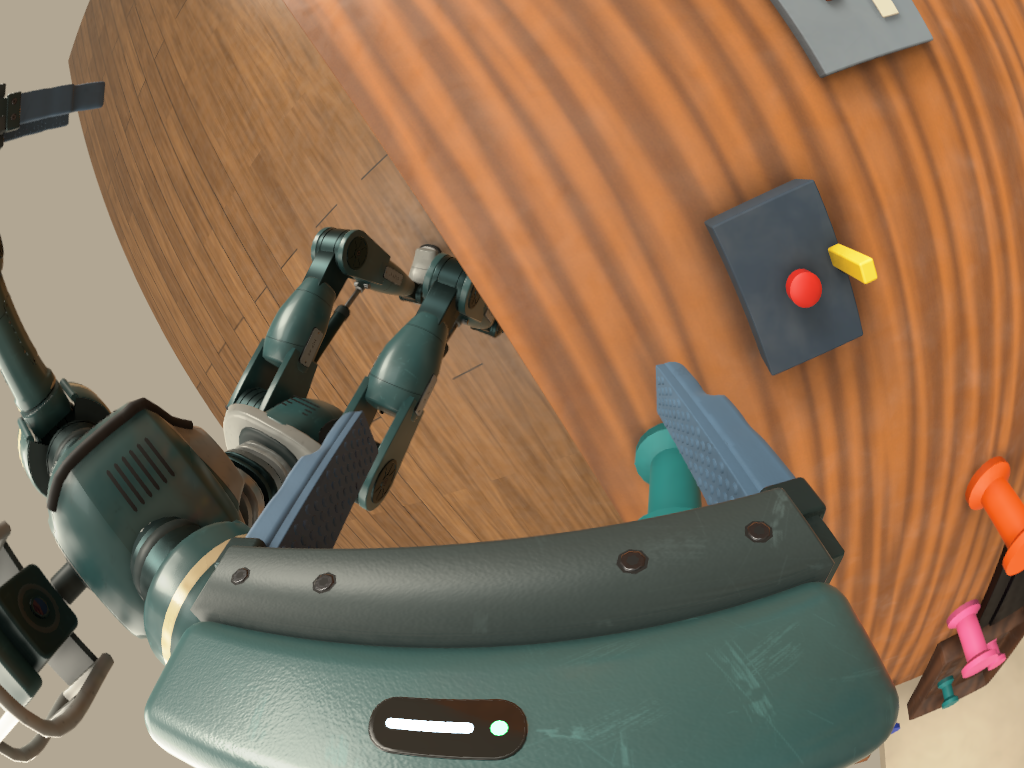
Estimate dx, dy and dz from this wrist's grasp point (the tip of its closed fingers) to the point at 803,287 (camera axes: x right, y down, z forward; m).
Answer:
(0.201, -0.076, 0.076)

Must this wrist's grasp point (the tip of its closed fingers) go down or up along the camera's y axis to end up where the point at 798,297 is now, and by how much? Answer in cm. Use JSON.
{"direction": "up", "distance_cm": 7.0}

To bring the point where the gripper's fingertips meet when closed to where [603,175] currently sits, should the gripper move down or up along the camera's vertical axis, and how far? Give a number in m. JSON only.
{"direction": "up", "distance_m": 0.176}

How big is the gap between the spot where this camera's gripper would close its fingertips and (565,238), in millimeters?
224

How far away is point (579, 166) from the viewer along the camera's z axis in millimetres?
295

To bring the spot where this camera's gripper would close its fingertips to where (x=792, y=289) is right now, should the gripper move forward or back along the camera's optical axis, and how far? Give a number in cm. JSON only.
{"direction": "forward", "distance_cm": 8.1}

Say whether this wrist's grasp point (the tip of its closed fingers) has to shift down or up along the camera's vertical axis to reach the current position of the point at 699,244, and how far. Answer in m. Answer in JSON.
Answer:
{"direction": "up", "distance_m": 0.122}

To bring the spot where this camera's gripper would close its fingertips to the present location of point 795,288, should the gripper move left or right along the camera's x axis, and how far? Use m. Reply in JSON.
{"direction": "right", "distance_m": 0.195}

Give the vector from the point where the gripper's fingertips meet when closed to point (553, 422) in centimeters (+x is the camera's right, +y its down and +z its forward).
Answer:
(14.4, 12.2, 126.1)

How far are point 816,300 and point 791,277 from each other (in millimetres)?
25

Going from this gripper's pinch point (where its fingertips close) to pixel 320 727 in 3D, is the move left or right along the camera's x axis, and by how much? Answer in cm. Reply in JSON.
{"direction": "left", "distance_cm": 2.3}

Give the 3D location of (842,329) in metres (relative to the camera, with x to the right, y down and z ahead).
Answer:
(0.258, -0.043, 0.248)

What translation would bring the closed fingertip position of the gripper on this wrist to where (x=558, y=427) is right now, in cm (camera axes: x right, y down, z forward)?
(16.2, 14.0, 126.5)

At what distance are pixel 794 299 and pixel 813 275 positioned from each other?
23 mm

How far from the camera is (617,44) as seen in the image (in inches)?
9.30

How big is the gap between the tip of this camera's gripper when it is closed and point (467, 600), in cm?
10.1

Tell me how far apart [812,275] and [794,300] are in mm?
23

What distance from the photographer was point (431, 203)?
0.346 m

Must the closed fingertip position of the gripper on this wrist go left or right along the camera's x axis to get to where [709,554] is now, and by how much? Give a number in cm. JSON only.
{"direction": "right", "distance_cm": 3.0}

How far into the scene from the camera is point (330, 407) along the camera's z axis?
71.4 cm
